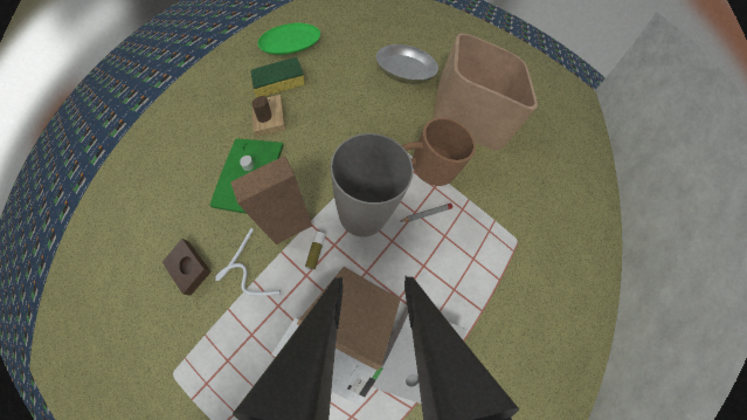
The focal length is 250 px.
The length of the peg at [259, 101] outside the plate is 3.8 centimetres.
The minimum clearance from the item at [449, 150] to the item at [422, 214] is 3.3 centimetres.
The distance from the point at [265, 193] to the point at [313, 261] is 13.1 centimetres.
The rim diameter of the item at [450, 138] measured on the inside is 7.4 centimetres.
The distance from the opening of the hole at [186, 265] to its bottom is 0.9 centimetres.
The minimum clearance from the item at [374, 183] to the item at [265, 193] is 3.3 centimetres.
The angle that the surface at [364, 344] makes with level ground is 51 deg.
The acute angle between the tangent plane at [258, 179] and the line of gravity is 90 deg.
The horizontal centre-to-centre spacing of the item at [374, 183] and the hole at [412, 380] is 23.2 centimetres.
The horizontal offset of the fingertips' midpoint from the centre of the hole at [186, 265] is 24.3 centimetres.
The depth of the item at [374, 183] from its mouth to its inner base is 12.5 centimetres.
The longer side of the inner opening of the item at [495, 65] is 17.7 centimetres.
